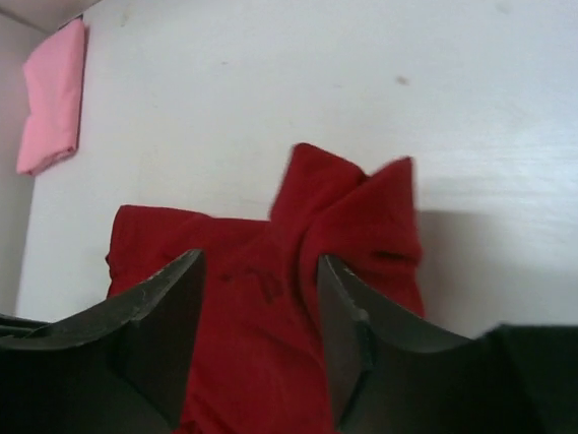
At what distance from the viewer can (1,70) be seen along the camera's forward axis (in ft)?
2.307

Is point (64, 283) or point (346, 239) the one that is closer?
point (346, 239)

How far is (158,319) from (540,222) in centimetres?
22.7

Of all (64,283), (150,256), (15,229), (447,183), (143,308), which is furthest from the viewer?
(15,229)

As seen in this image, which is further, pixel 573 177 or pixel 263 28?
pixel 263 28

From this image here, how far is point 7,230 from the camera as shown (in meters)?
0.711

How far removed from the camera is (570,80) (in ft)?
0.763

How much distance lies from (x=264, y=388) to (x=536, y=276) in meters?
0.205

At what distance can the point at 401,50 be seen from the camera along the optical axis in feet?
0.986

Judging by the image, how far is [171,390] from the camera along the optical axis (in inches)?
3.83

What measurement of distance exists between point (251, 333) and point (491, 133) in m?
0.229

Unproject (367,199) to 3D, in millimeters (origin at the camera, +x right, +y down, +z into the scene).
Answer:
(36, -8, 184)

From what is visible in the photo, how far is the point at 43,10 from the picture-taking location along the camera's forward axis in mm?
692

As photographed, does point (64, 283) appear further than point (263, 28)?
Yes

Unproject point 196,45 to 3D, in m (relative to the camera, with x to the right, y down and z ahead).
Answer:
(-0.109, -0.203, 0.466)

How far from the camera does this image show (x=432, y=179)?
27.5 centimetres

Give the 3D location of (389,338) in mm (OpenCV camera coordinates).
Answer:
(18, 21, 70)

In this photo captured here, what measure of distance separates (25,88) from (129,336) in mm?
850

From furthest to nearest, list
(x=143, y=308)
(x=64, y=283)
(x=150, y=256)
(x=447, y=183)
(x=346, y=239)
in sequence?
(x=64, y=283)
(x=150, y=256)
(x=447, y=183)
(x=346, y=239)
(x=143, y=308)

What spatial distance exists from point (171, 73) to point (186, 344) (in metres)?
0.451

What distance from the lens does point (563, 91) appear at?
234 millimetres

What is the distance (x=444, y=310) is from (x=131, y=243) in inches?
13.82

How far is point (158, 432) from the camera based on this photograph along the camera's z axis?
8.9cm
